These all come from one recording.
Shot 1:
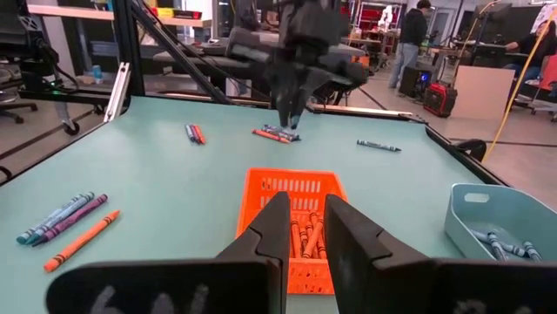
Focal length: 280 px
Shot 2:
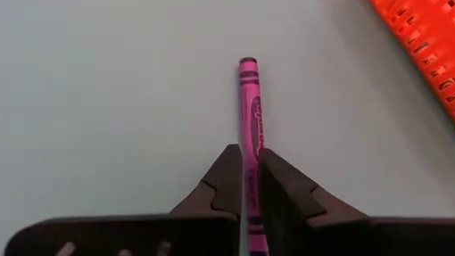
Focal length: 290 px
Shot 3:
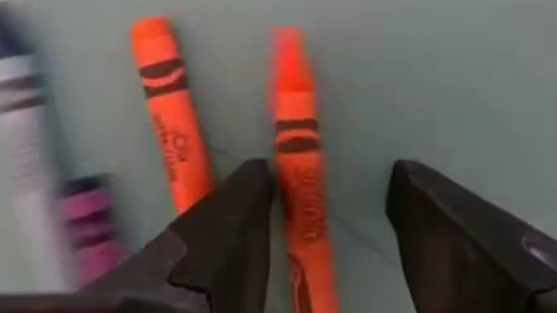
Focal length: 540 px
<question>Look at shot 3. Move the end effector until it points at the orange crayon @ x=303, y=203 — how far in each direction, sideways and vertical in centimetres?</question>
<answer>left: 0.6, down: 0.5</answer>
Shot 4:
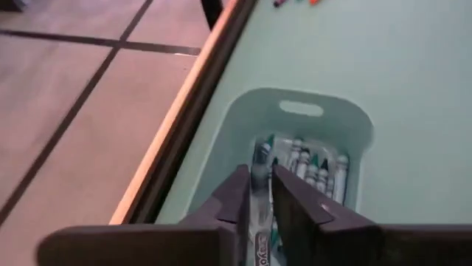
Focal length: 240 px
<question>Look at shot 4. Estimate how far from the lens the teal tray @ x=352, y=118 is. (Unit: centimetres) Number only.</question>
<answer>16.8</answer>
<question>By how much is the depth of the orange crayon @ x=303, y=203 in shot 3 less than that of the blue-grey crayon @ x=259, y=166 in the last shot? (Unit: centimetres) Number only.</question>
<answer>8.6</answer>
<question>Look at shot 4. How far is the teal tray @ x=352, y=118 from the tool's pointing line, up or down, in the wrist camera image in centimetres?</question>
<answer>up: 0.9</answer>
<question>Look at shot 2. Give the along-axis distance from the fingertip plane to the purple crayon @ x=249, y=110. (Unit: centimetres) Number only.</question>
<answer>1.9</answer>
